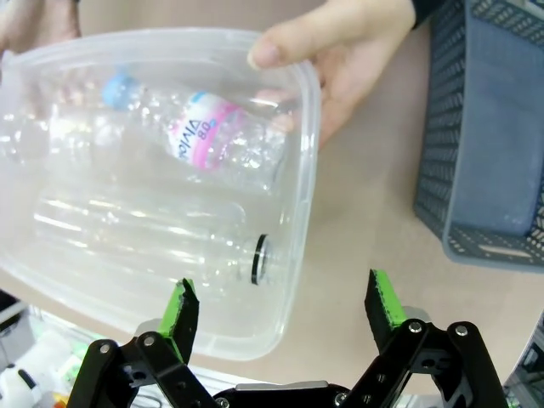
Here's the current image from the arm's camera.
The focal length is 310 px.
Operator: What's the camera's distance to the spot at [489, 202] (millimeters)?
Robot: 333 millimeters
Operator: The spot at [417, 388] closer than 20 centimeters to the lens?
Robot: Nope
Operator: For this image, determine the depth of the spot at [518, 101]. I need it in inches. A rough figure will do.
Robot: 12 inches
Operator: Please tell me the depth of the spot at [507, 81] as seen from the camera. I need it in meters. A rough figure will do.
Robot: 0.30 meters
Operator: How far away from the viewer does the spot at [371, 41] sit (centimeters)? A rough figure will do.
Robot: 16 centimeters
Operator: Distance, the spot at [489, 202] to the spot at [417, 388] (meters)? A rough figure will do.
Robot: 0.31 meters
